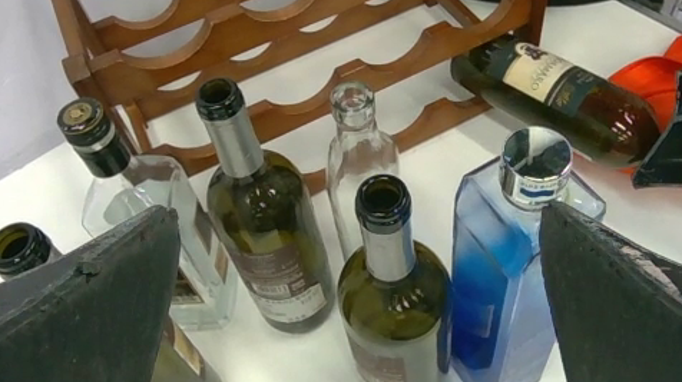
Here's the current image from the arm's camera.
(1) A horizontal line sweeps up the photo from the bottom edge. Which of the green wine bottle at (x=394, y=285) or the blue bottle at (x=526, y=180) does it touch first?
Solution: the green wine bottle
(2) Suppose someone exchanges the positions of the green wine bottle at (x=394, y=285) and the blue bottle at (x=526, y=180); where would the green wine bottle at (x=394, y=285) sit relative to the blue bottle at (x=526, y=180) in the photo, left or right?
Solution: right
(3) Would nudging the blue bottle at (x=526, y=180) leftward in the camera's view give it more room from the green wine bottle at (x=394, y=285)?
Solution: no
